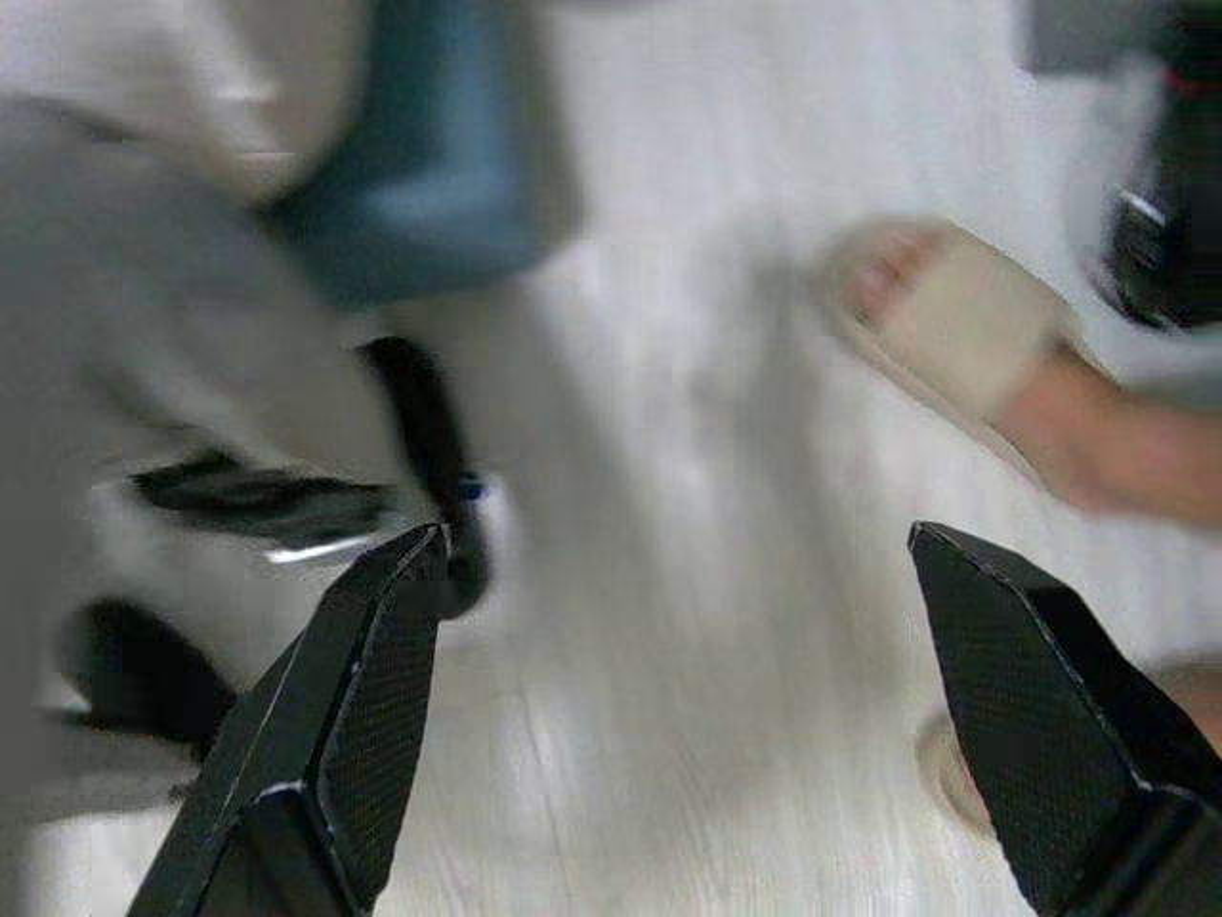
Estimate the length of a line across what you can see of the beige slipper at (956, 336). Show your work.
Real size ≈ 11.1 cm
Opposite edges: (914, 397), (1011, 259)
Size in pixels = √((1011 − 914)² + (397 − 259)²) = 169 px
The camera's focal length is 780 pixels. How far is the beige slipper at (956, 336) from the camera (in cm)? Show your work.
Distance = focal length × real size / size in pixels = 780 × 11.1 / 169 = 51.2 cm
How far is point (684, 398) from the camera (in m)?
0.579
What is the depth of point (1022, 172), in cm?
57.9
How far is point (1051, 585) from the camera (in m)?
0.087
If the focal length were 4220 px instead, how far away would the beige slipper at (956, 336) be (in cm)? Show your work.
Distance = focal length × real size / size in pixels = 4220 × 11.1 / 169 = 277.2 cm
